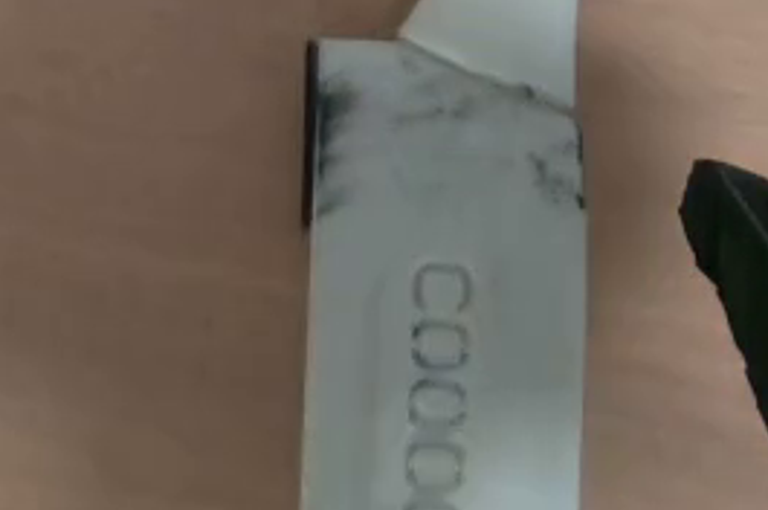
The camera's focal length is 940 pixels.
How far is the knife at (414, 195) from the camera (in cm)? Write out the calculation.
True size: about 4.5 cm
Endpoints: (308, 191), (583, 203)
Apparent size = sqrt((583 - 308)^2 + (203 - 191)^2) = 275 px
Depth = focal length * true size / apparent size = 940 * 4.5 / 275 = 15.4 cm
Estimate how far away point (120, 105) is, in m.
0.166
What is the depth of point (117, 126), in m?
0.165
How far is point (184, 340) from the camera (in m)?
0.158
